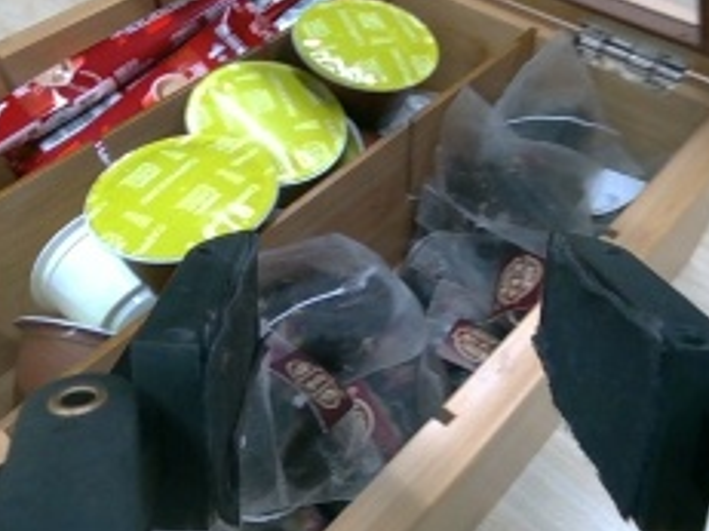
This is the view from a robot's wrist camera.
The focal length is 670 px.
1. How distant is point <47, 403> from the tea bags at <369, 342>?
1) 11.5 centimetres
2) 7.4 centimetres
1)
2. Is distance camera to the tea bags at <369, 342> smaller than 30 centimetres?
1) No
2) Yes
2)
3. Roughly how far is point <41, 78> from point <418, 127> in the actual scene?
1) 12.7 centimetres
2) 7.1 centimetres
3) 4.0 centimetres
4) 2.2 centimetres
1)
4. Determine the distance from point <102, 326> to point <185, 489>.
1) 14.1 centimetres
2) 4.8 centimetres
3) 24.0 centimetres
4) 8.3 centimetres
1)
5. Camera distance of point <391, 62>?
1) 15.2 centimetres
2) 53.3 centimetres
3) 23.0 centimetres
4) 35.1 centimetres
3)
6. Estimate depth: point <185, 489>.
1) 7.3 centimetres
2) 5.0 centimetres
1)
7. How far is point <418, 127> from where the picture was taken?
1) 20.8 centimetres
2) 31.1 centimetres
1)
8. Which is farther out, point <400, 237> or point <47, 403>?
1) point <400, 237>
2) point <47, 403>
1)
